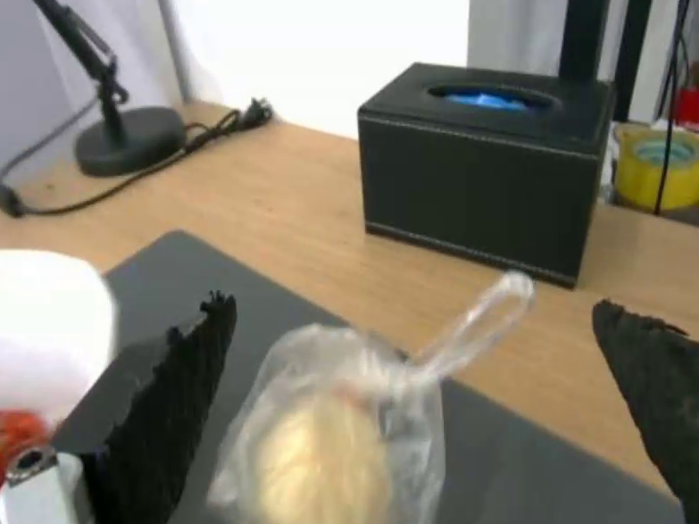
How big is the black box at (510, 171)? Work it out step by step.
Real size ~ 19.7 cm
Endpoints: (360, 144), (598, 187)
Size in pixels = sqrt((598 - 360)**2 + (187 - 144)**2) = 242 px
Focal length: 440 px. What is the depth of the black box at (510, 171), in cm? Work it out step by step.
Distance from the camera = focal length * real size / size in pixels = 440 * 19.7 / 242 = 35.8 cm
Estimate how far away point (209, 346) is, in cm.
10.7
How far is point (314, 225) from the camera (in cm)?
45.8
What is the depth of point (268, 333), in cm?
35.0
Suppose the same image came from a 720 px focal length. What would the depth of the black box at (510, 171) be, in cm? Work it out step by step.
Distance from the camera = focal length * real size / size in pixels = 720 * 19.7 / 242 = 58.6 cm
